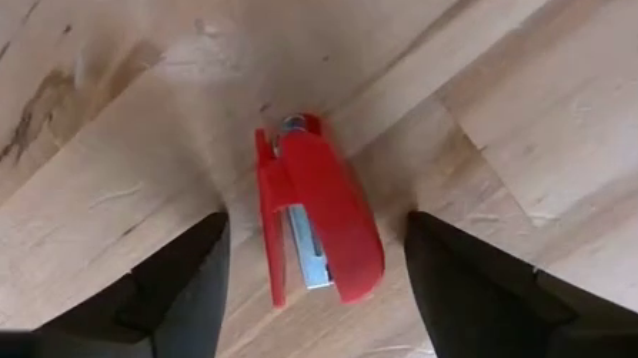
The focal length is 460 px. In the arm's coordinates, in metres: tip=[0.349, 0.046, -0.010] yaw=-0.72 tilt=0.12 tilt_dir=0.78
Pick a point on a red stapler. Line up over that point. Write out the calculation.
Red stapler: pixel (321, 256)
Spot straight below the gripper: (324, 229)
Error right in the picture ≈ -0.002 m
Error up in the picture ≈ -0.003 m
Picture right, in the arm's axes = (cos(yaw), sin(yaw)) = (cos(-0.72), sin(-0.72)) = (0.752, -0.659)
Picture up, in the arm's axes = (-sin(yaw), cos(yaw)) = (0.659, 0.752)
Move = error right × picture right + error up × picture up = -0.002 × (0.752, -0.659) + (-0.003) × (0.659, 0.752) = (-0.003, -0.001) m
New position = tip + move = (0.349, 0.046) + (-0.003, -0.001) = (0.346, 0.045) m
Distance to move = √((-0.003)² + (-0.001)²) = 0.003 m
Lined up before the move (within 0.02 m)? 0.003 < 0.02, so yes
